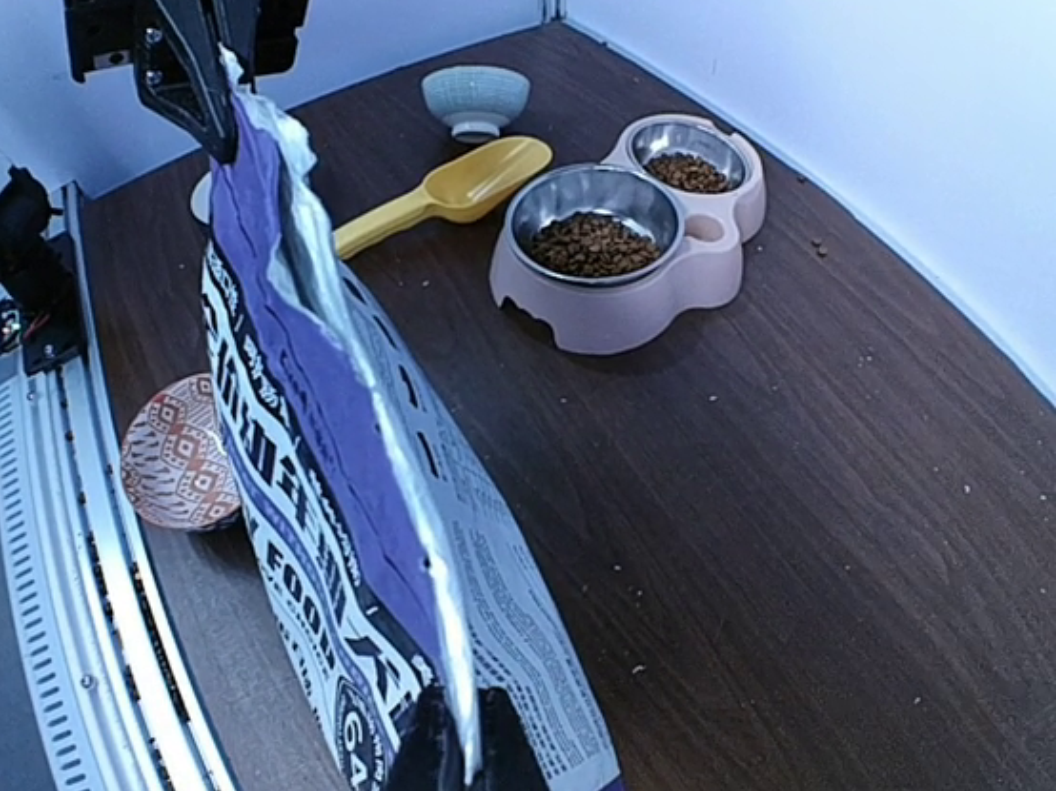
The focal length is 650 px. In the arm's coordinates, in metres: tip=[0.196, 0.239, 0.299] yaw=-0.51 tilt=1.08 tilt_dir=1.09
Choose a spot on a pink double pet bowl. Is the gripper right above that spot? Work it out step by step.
Pink double pet bowl: at (595, 315)
Going straight down, the gripper lands at: (498, 773)
Offset right in the picture ≈ 0.084 m
Offset up in the picture ≈ 0.301 m
Picture right, in the arm's axes = (cos(yaw), sin(yaw)) = (cos(-0.51), sin(-0.51)) = (0.873, -0.488)
Picture up, in the arm's axes = (-sin(yaw), cos(yaw)) = (0.488, 0.873)
Move = offset right × picture right + offset up × picture up = 0.084 × (0.873, -0.488) + 0.301 × (0.488, 0.873) = (0.220, 0.222) m
Target = tip + move = (0.196, 0.239) + (0.220, 0.222) = (0.416, 0.461) m
Length of the move = √(0.220² + 0.222²) = 0.313 m
Lined up (within 0.02 m)? 0.313 ≥ 0.02, so no
